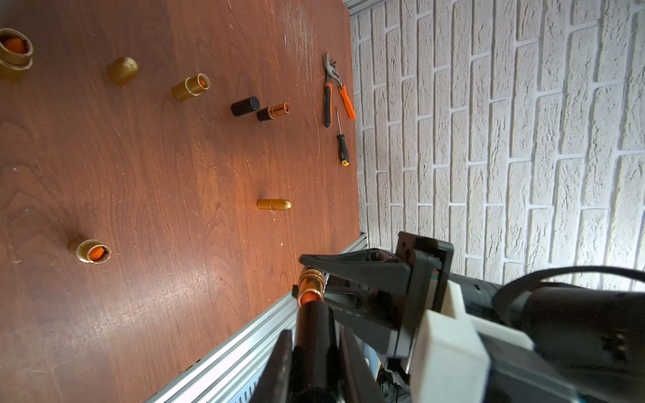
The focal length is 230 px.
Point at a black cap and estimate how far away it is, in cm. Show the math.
Position in the image: (247, 105)
Edge pixels: (231, 111), (259, 101)
Size in pixels = √((259 - 231)² + (111 - 101)²) = 30 px
Real size ≈ 5.0 cm
Depth = focal length · real size / size in pixels = 230 · 5.0 / 30 = 38.3 cm
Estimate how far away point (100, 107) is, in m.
0.238
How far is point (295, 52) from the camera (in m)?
0.498
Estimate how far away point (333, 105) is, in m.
0.644
